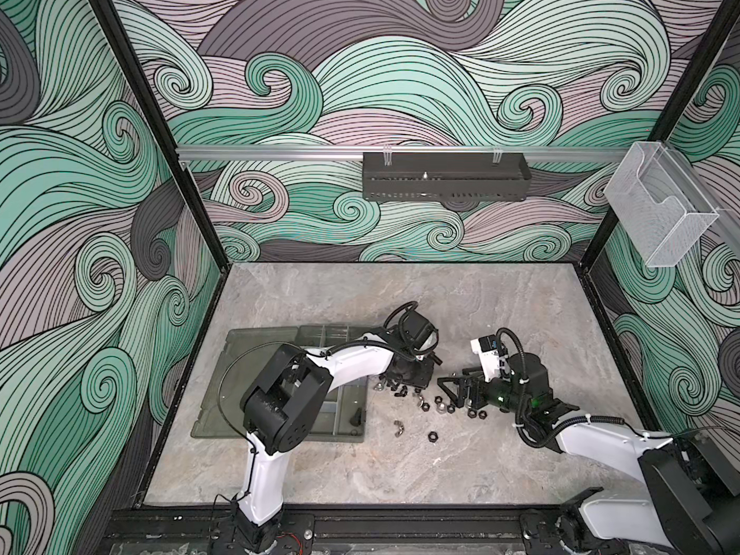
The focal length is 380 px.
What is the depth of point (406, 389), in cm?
94.8
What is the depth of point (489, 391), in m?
0.772
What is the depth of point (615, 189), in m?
1.000
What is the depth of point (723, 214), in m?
0.746
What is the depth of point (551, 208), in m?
1.129
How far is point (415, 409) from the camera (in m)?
0.924
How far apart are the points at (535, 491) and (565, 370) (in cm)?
32.2
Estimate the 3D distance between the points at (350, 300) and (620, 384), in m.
0.754
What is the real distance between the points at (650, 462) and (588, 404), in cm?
52.5
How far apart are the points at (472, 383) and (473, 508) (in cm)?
26.3
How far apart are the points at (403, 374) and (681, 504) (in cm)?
49.0
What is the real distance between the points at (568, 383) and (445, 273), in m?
0.474
